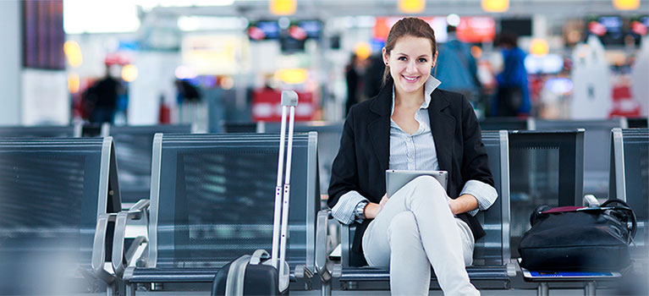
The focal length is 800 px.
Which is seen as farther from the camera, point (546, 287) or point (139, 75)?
point (139, 75)

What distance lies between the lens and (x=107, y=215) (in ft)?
12.2

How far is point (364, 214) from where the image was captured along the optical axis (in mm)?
3570

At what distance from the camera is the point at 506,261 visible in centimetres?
374

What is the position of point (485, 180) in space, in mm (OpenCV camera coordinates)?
(728, 147, 3625)

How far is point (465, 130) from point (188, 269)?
55.7 inches

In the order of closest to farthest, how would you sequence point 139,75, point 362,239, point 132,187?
point 362,239, point 132,187, point 139,75

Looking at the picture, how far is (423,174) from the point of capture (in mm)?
3379

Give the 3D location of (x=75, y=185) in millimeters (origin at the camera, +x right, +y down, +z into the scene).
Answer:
(-1227, 186, 3951)

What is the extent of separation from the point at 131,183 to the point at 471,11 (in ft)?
38.5

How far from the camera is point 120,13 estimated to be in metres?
16.6

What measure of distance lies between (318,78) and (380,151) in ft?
57.3

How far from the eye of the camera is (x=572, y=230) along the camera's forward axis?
3.39 metres

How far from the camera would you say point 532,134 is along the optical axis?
3.99 meters

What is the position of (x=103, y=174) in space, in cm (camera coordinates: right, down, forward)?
(-107, 13, 390)

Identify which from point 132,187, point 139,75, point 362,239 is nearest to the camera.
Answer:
point 362,239

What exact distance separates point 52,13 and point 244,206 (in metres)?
7.14

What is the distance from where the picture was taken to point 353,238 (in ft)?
12.4

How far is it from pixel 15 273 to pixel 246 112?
13475mm

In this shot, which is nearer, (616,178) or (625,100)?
(616,178)

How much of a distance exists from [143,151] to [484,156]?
3.11 metres

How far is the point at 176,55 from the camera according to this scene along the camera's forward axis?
17.1 metres

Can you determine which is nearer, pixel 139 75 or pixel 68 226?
pixel 68 226
